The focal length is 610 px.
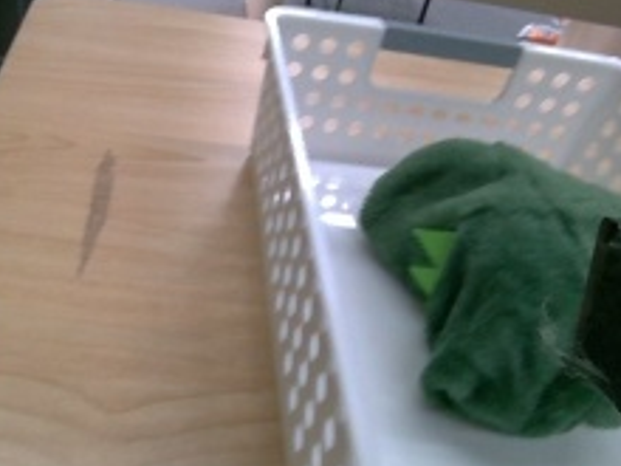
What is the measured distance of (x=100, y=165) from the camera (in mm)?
312

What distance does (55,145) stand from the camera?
0.314m

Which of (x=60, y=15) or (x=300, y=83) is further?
(x=60, y=15)

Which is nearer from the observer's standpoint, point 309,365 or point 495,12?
point 309,365

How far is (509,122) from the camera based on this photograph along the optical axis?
0.376m

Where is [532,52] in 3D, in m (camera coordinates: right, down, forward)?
(0.117, -0.098, 0.352)

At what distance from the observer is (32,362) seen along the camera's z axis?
0.220 m

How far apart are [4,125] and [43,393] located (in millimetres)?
171

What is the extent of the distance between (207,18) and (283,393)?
0.340m

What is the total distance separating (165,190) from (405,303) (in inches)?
5.16

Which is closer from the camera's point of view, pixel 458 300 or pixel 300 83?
pixel 458 300

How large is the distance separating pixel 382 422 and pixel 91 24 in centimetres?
33.9

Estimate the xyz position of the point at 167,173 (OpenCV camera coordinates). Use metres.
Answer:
(-0.077, -0.032, 0.322)

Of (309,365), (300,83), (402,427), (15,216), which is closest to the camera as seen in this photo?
(309,365)

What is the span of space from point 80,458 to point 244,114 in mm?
241

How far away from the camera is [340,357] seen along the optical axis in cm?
16.4

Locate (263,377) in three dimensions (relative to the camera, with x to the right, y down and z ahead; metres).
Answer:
(-0.019, 0.058, 0.246)

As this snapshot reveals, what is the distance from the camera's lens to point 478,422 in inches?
10.23

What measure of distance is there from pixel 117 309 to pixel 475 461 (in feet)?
0.501

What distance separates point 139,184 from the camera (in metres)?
0.310

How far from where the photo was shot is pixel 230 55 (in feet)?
1.427

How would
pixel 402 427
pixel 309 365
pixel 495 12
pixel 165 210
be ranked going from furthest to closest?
pixel 495 12, pixel 165 210, pixel 402 427, pixel 309 365

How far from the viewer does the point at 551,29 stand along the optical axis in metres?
2.529
